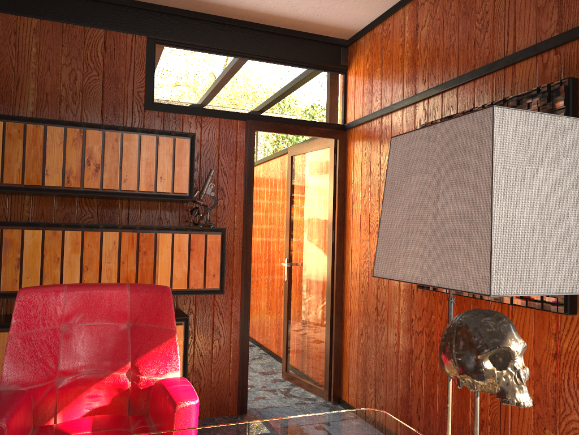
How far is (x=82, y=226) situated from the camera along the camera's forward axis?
8.77 feet

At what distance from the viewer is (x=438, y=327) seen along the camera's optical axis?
2.56m

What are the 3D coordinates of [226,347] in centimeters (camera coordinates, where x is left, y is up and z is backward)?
(41, -84, -324)

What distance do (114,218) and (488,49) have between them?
223 cm

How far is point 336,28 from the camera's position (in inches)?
134

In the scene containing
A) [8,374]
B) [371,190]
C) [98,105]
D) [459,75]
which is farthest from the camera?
[371,190]

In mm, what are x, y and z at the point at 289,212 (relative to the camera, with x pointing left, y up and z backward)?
(2, 40, -4129)

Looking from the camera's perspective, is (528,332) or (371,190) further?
(371,190)

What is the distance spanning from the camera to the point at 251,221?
3314 millimetres

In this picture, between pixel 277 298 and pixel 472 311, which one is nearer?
pixel 472 311

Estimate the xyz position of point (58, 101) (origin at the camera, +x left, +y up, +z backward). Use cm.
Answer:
(134, 68, -291)

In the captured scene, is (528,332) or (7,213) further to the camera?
(7,213)

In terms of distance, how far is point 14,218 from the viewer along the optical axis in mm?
2817

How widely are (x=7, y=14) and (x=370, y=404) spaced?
3.15m

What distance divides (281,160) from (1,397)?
3.57 m

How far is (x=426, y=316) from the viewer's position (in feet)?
8.72

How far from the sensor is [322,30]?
3445 mm

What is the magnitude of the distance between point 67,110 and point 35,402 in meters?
1.78

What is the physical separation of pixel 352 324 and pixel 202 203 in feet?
4.33

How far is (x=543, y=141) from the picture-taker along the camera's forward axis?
76 centimetres

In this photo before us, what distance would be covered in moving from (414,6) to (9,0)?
7.53 ft

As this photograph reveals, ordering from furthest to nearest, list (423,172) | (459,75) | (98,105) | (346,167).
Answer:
(346,167)
(98,105)
(459,75)
(423,172)

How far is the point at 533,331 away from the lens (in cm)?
201
